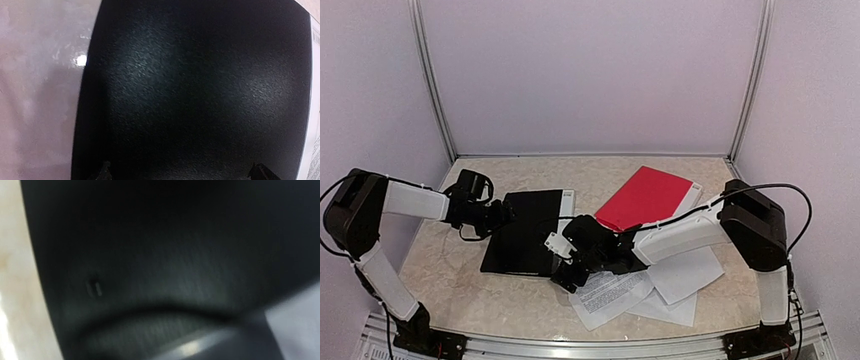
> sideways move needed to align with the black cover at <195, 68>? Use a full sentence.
I need to move sideways to line up with the black cover at <195, 68>, and the move is 1 centimetre to the right.
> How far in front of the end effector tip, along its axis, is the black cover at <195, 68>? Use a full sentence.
The along-axis distance from the fingertips to the black cover at <195, 68> works out to 6 centimetres.
